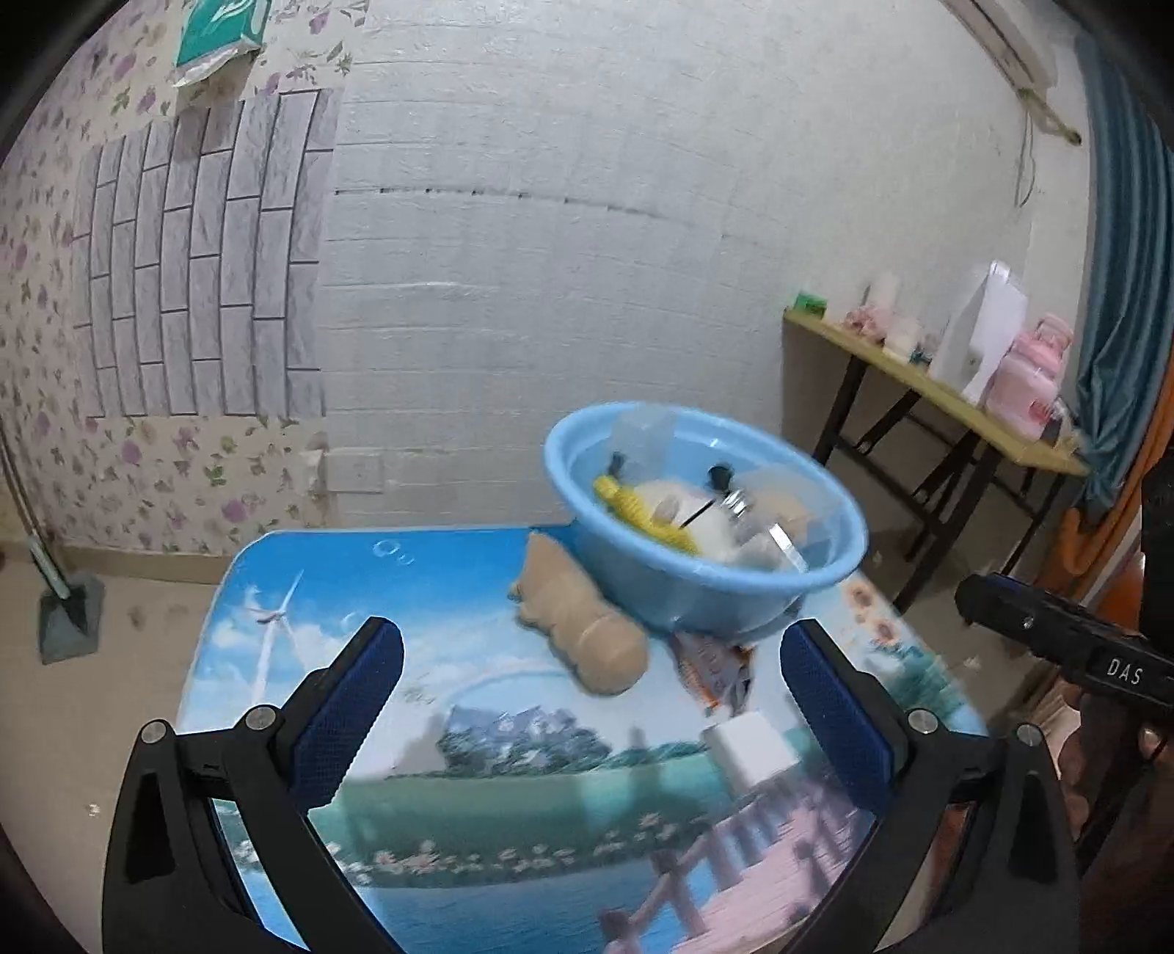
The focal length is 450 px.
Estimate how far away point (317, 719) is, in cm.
6.3
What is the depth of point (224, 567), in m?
0.792
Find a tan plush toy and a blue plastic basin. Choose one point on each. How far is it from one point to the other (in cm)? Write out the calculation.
Tan plush toy: at (605, 647), depth: about 23.8 cm
Blue plastic basin: at (670, 591), depth: about 26.2 cm
Offset in the image plane: about 4.7 cm
Depth offset = 26.2 - 23.8 = 2.4 cm
Total distance = sqrt(offset in the image plane^2 + depth offset^2) = sqrt(4.7^2 + 2.4^2) = 5.3 cm
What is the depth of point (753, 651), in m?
0.294
